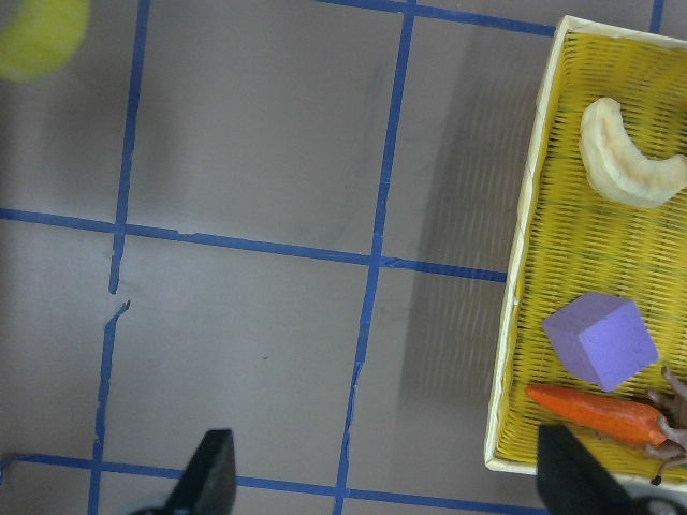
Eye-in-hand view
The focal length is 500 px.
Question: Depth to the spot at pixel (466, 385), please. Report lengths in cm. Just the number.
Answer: 50.0

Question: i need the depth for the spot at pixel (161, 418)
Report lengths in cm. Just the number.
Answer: 49.4

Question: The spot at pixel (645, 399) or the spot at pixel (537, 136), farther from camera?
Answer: spot at pixel (645, 399)

